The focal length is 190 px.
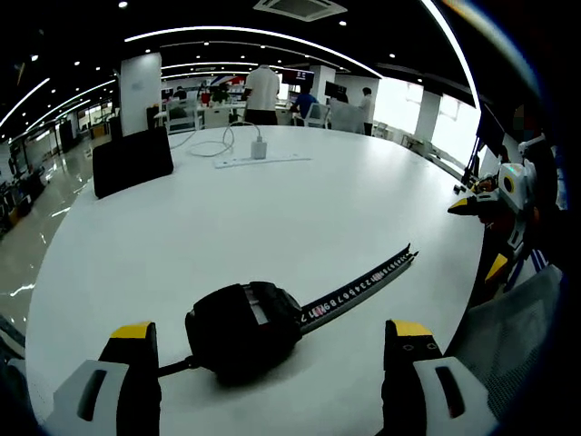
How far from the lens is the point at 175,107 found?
210.2 centimetres

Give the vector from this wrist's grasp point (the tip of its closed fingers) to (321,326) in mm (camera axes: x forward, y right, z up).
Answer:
(68, 41, -43)

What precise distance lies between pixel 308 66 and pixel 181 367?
7956 mm

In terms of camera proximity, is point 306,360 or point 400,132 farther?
point 400,132

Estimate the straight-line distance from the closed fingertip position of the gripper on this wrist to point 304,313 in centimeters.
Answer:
7.6

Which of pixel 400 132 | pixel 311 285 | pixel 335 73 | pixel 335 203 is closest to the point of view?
pixel 311 285

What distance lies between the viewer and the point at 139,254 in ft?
0.734

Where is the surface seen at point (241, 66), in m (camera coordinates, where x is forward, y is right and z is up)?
(4.731, -1.291, 5.570)

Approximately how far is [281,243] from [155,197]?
0.284 metres

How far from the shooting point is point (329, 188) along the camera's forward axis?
43.5 centimetres

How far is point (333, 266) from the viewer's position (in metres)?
0.252

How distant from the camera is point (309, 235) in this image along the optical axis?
0.296m

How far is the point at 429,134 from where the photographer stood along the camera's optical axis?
366.0 cm

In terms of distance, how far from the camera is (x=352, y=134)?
124.3 cm

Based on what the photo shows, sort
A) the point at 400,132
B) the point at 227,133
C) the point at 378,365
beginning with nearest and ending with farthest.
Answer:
the point at 378,365 < the point at 227,133 < the point at 400,132

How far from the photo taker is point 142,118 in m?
3.642

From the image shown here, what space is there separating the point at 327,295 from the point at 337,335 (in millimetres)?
47

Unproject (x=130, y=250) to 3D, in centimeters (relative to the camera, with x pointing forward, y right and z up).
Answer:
(22.7, -22.6, -3.0)

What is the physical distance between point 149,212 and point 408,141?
20.043 feet

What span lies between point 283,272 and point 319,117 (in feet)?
10.805

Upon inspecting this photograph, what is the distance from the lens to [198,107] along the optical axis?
245.4 cm

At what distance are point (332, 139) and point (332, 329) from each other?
0.999 metres

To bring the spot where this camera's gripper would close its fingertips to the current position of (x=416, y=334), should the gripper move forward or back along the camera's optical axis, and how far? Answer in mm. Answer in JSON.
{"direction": "back", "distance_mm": 45}

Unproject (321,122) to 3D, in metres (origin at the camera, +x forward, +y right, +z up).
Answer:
(2.875, 0.716, 1.844)

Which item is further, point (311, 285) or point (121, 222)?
point (121, 222)

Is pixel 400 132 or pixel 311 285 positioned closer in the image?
pixel 311 285

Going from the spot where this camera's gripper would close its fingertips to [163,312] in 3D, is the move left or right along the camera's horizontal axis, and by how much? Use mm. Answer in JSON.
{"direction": "left", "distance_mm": 131}
